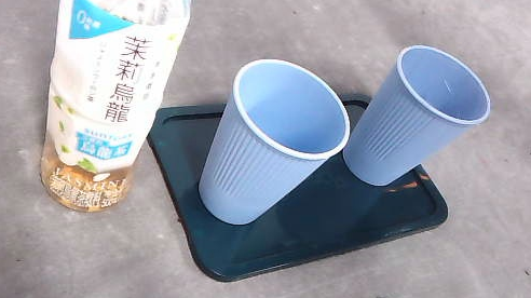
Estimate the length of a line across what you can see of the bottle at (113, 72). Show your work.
Physical size: about 6.3 cm
Opposite edges: (52, 65), (167, 79)
Apparent size = sqrt((167 - 52)^2 + (79 - 65)^2) = 116 px
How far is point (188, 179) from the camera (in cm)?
40.4
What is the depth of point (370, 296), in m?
0.407
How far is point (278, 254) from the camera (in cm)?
39.4
